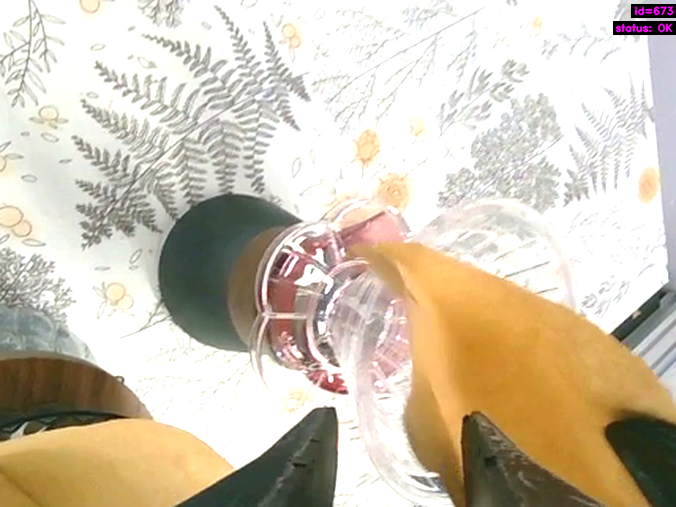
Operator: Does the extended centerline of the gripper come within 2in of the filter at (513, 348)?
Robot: yes
